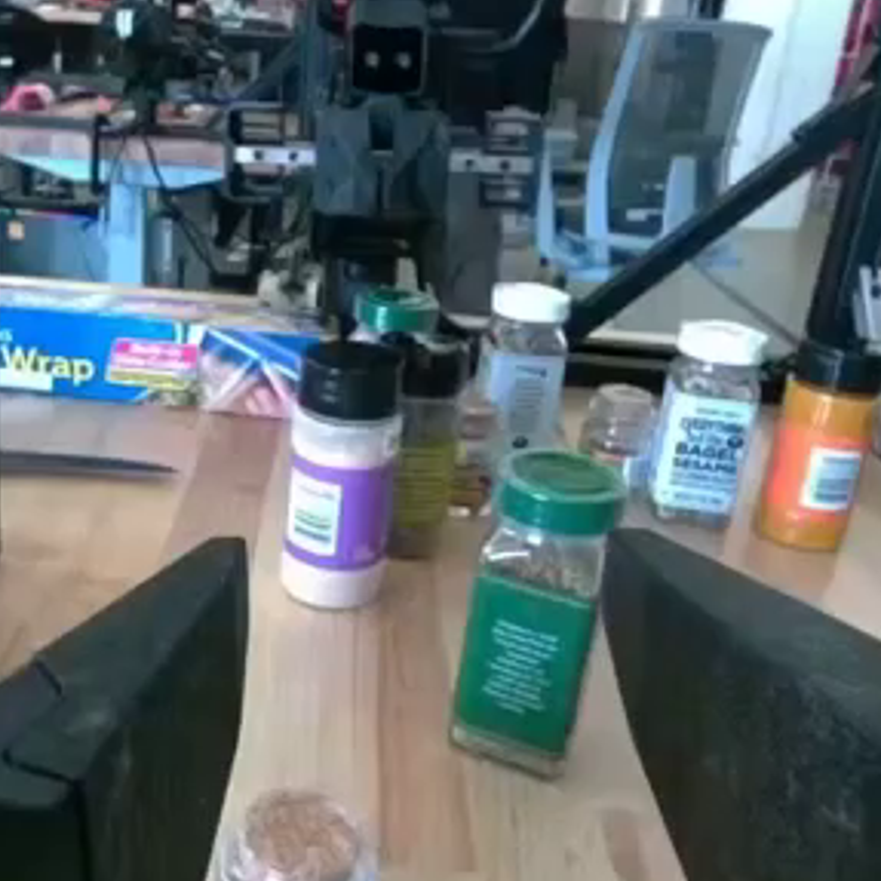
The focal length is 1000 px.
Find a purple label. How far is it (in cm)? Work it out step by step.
Pixel: (336, 498)
Endpoints: (289, 510), (387, 519)
Apparent size = sqrt((387 - 289)^2 + (519 - 510)^2) = 98 px
Actual size: about 4.2 cm
Depth = focal length * actual size / apparent size = 1000 * 4.2 / 98 = 42.9 cm
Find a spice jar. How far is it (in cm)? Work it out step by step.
Pixel: (535, 597)
Endpoints: (501, 760), (568, 454)
Apparent size = sqrt((568 - 501)^2 + (760 - 454)^2) = 313 px
Actual size: about 10.9 cm
Depth = focal length * actual size / apparent size = 1000 * 10.9 / 313 = 34.8 cm
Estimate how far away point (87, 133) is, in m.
2.051
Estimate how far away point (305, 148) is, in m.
0.581
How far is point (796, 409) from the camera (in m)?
0.520
